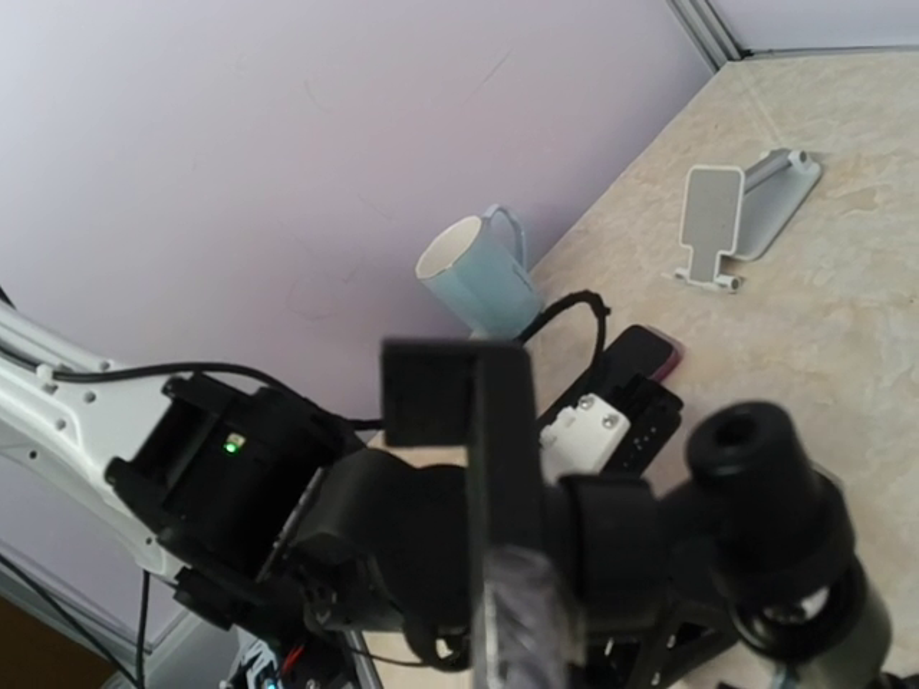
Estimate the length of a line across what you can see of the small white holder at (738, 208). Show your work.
Actual size ~ 8.5 cm
Edge pixels: (688, 176), (774, 239)
Apparent size = sqrt((774 - 688)**2 + (239 - 176)**2) = 107 px
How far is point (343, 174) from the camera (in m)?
0.75
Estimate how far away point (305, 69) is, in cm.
70.8
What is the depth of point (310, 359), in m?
0.79
